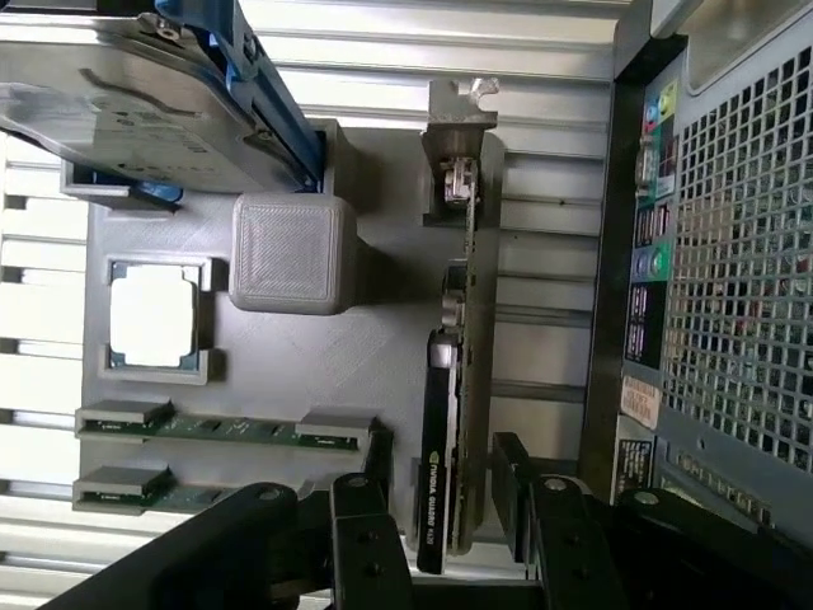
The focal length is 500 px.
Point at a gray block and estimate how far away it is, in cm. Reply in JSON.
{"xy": [291, 252], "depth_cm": 11.7}
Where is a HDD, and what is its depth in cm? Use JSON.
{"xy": [140, 116], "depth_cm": 15.6}
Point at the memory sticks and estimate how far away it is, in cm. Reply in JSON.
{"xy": [216, 427], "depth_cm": 24.9}
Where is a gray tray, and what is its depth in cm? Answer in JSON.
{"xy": [343, 369], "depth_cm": 25.9}
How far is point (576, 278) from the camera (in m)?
0.260
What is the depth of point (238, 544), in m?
0.087
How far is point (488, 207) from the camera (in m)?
0.248
